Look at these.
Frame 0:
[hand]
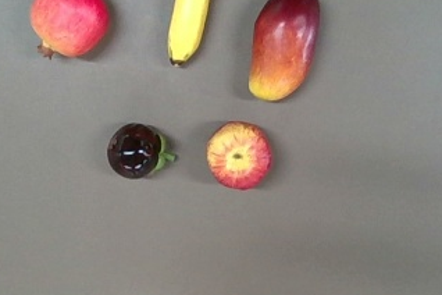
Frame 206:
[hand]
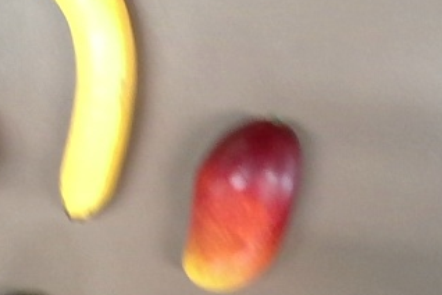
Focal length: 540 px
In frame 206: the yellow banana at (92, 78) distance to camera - 34.2 cm
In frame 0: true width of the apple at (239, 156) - 7.0 cm
